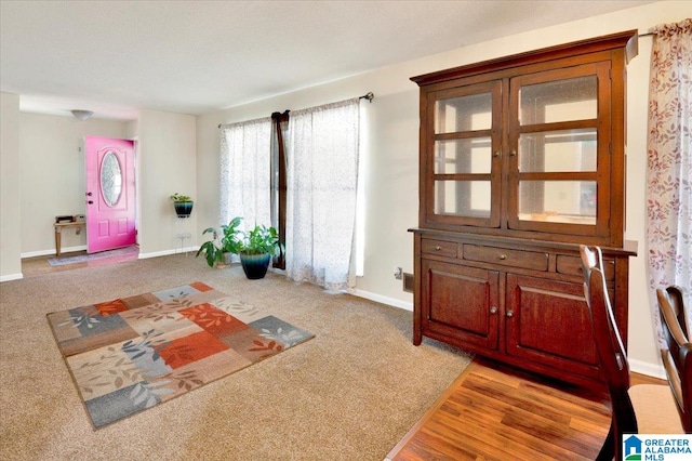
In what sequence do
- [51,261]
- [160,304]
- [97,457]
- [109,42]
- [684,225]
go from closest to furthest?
[97,457], [684,225], [109,42], [160,304], [51,261]

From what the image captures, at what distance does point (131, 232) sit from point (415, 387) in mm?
6743

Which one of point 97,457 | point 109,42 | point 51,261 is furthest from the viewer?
point 51,261

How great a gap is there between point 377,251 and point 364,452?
7.71 ft

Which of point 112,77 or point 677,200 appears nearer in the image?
point 677,200

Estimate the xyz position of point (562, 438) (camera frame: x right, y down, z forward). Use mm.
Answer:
(1073, 1030, 1822)

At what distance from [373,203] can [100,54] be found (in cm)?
293

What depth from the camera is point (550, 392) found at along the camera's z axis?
223cm

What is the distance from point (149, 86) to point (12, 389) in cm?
353

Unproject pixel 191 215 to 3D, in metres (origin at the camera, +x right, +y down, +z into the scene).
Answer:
(-2.80, -0.27, 6.70)

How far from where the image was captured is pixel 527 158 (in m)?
2.32

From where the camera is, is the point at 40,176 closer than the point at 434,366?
No

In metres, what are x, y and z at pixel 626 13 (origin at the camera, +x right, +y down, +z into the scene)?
(1.88, -1.46, 2.47)

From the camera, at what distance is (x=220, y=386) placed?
229cm

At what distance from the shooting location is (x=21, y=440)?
178cm

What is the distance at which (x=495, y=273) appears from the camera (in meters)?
2.40

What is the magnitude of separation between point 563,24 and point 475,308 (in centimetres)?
219

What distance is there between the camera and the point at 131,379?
7.79ft

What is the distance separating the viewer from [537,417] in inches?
78.5

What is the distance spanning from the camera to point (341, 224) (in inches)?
163

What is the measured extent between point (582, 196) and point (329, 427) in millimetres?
1925

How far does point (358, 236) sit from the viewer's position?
405 centimetres

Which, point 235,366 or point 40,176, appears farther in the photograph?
point 40,176
